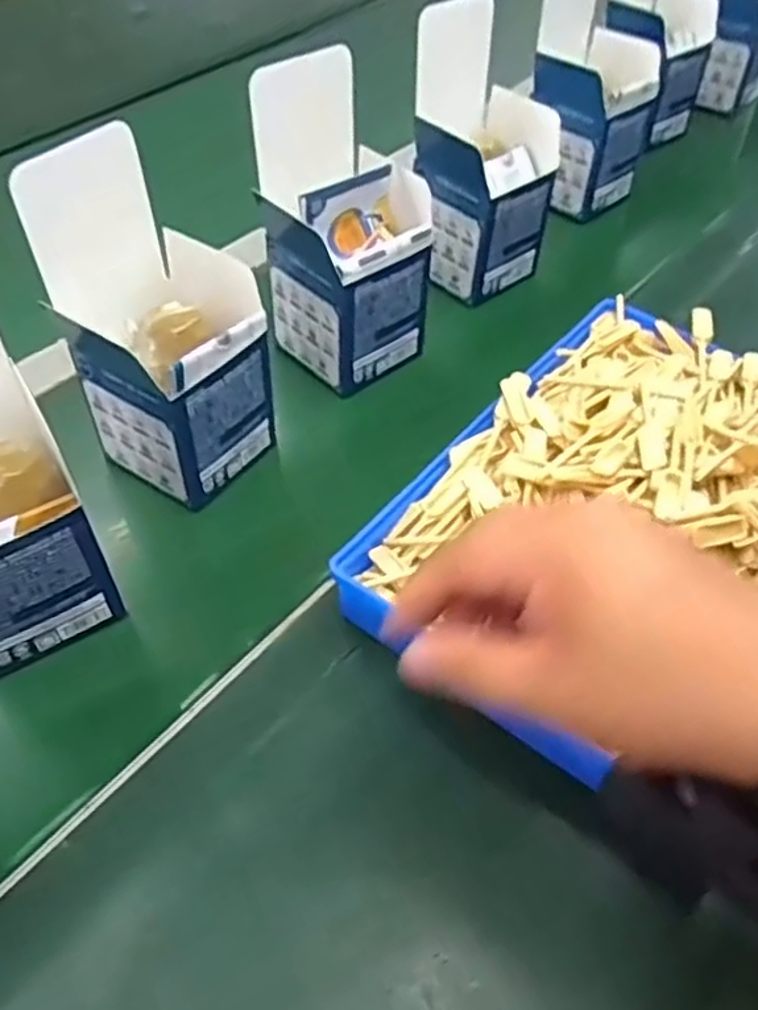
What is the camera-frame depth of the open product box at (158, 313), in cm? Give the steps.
Opposite edges: (86, 132), (218, 494)
True size across the view ≈ 22.0 cm
Size in the image = √((218 - 86)² + (494 - 132)²) = 385 px
Focal length ≈ 780 px
Distance from the camera = focal length · true size / size in the image = 780 · 22.0 / 385 = 44.6 cm
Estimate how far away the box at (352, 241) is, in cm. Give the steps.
Opposite edges: (323, 48), (365, 386)
True size across the view ≈ 22.8 cm
Size in the image = √((365 - 323)² + (386 - 48)²) = 341 px
Distance from the camera = focal length · true size / size in the image = 780 · 22.8 / 341 = 52.2 cm
